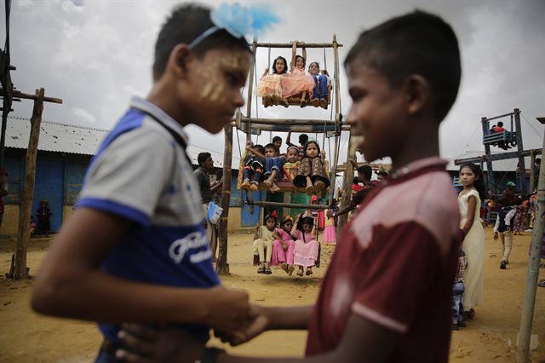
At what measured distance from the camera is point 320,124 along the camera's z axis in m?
6.82

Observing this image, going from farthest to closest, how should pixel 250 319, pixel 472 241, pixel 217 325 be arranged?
pixel 472 241, pixel 250 319, pixel 217 325

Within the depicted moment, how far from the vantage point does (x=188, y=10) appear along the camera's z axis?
1088mm

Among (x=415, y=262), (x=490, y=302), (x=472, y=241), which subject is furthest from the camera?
(x=490, y=302)

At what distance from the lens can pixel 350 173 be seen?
7.14m

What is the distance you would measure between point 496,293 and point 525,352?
3.56 metres

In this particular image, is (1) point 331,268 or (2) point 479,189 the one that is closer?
(1) point 331,268

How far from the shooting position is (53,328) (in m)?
4.12

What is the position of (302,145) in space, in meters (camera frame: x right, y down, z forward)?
(0.72, -0.86, 8.38)

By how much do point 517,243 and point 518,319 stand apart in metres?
9.24

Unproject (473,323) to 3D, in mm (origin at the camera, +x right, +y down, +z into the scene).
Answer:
(2722, 1916, 4742)

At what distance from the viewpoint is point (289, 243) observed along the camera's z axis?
746cm

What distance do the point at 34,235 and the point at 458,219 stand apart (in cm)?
1535

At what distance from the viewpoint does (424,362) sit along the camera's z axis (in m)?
0.81

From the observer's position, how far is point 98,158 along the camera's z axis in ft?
2.61

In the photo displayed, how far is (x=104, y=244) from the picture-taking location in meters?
0.71

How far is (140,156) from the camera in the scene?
0.77 m

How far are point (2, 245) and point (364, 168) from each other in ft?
38.9

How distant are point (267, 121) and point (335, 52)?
2.00 metres

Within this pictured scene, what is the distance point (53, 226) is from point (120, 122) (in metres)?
15.2

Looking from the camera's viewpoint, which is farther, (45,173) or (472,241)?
(45,173)

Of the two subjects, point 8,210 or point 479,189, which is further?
point 8,210

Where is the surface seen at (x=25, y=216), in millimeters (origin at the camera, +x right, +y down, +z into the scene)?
(-4624, 663, 6582)
